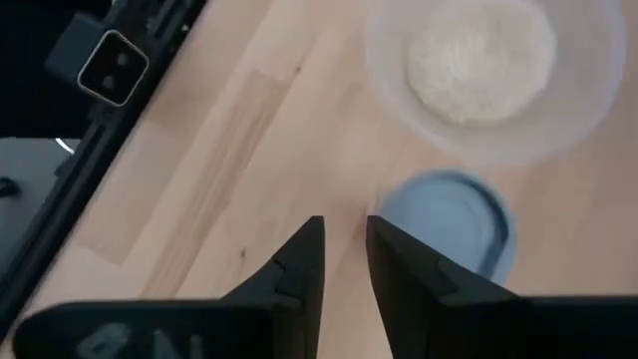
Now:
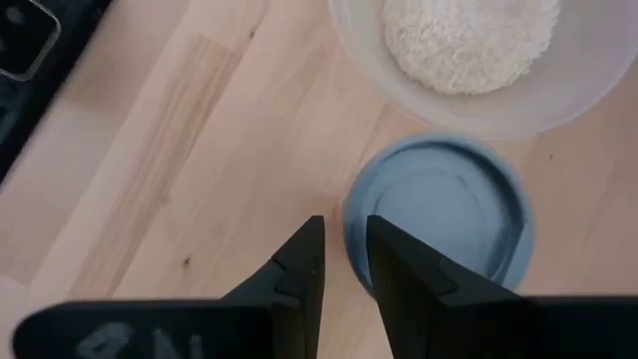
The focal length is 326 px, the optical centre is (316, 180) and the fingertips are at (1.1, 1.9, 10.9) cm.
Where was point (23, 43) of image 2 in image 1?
[125, 79]
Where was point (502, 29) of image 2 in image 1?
[506, 72]
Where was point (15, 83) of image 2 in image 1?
[114, 107]
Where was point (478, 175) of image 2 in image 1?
[478, 201]
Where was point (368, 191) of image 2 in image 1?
[394, 211]
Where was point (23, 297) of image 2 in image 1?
[115, 275]
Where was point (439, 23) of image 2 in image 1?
[453, 65]
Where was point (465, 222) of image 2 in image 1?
[465, 233]
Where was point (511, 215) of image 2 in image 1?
[501, 233]
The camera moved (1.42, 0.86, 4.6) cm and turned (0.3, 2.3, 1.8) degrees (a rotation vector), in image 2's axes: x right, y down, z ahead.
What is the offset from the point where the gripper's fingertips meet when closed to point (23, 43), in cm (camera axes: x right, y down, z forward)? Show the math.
Match in image 1: (125, 79)
Lens distortion: small
Corrected for the turn = (125, 79) rotated by (-0.3, -2.3, -1.8) degrees = (104, 85)
Parallax in x = 104 - 23 = 81 px
Pixels from centre = 104 - 316 = -212 px
Depth = (focal length * move right - pixels from centre * move ahead) / parallax = (326 * 1.42 - (-212) * 4.6) / 81 = (462.92 - (-975.2)) / 81 = 1438.12 / 81 = 17.8 cm
Right of the camera ~ -16.2 cm
Down from the camera ~ -7.6 cm
From the fingertips = (right, down, depth) - fingertips = (-16.2, -7.6, 17.8) - (1.1, 1.9, 10.9) = (-17.3, -9.5, 6.9) cm
Would the fingertips close on that exact spot? no
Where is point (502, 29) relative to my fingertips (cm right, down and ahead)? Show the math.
Match in image 1: (506, 72)
Lens distortion: small
Corrected for the turn = (506, 72) rotated by (-0.3, -2.3, -1.8) degrees = (485, 71)
Parallax in y = 71 - 29 = 42 px
Pixels from centre = 71 - 180 = -109 px
Depth = (focal length * move down - pixels from centre * move ahead) / parallax = (326 * 0.86 - (-109) * 4.6) / 42 = (280.36 - (-501.4)) / 42 = 781.76 / 42 = 18.6 cm
Right of the camera ~ 10.8 cm
Down from the camera ~ -8.7 cm
From the fingertips = (right, down, depth) - fingertips = (10.8, -8.7, 18.6) - (1.1, 1.9, 10.9) = (9.7, -10.6, 7.7) cm
Would the fingertips close on that exact spot? no
